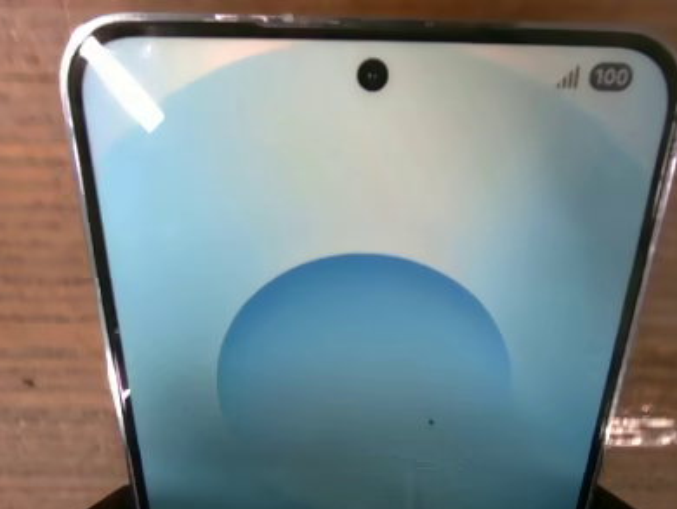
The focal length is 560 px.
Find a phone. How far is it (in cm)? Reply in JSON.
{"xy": [374, 188], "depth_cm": 6.7}
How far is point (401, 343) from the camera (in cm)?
7.6
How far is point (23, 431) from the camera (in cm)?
9.0
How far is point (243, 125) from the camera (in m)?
0.065
